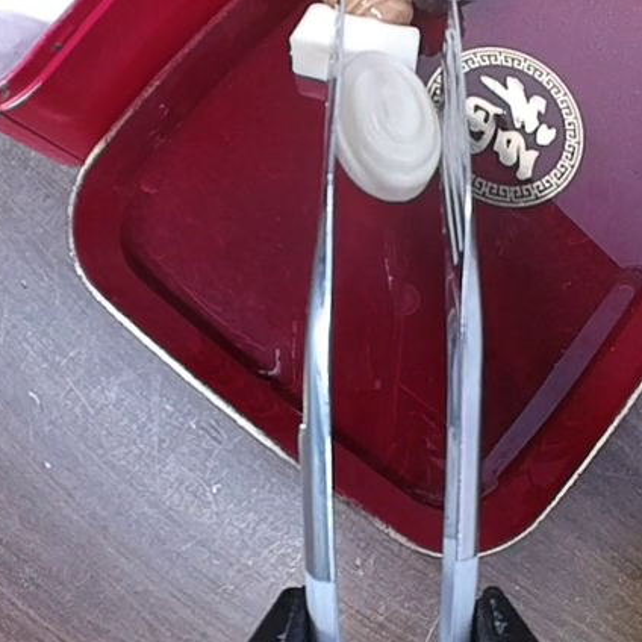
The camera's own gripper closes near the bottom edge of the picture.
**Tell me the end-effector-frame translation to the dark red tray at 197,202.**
Left: 5.8cm / up: 6.6cm / forward: 8.5cm.

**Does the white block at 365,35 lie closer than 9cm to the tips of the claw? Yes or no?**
No.

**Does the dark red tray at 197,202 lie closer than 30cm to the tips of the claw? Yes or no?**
Yes.

